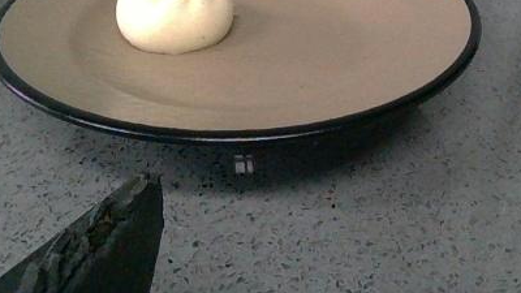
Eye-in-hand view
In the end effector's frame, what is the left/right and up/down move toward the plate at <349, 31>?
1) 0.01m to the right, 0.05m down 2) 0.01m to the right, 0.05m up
1)
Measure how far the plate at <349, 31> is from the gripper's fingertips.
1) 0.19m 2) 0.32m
1)
